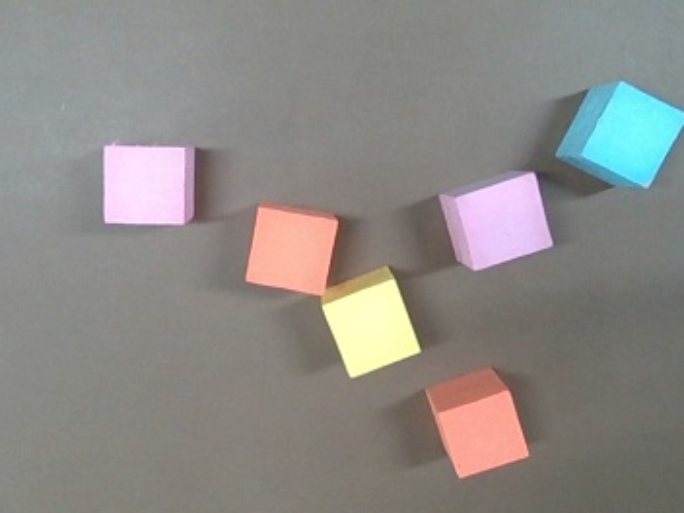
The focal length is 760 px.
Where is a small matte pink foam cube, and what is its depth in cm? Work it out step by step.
Pixel: (498, 222)
Opposite edges: (449, 234), (542, 207)
Size in the image = √((542 − 449)² + (234 − 207)²) = 97 px
Real size ≈ 7.3 cm
Distance = focal length × real size ÷ size in the image = 760 × 7.3 ÷ 97 = 57.2 cm
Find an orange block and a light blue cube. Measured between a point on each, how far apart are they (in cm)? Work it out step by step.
Orange block: at (473, 407), depth ≈ 59.4 cm
Light blue cube: at (622, 131), depth ≈ 56.3 cm
Offset in the image plane ≈ 23.7 cm
Depth offset = 59.4 − 56.3 = 3.1 cm
Straight-line distance = √(offset in the image plane² + depth offset²) = √(23.7² + 3.1²) = 23.9 cm
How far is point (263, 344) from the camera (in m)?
0.654
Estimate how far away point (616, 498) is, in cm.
67.1
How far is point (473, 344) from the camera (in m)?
0.652
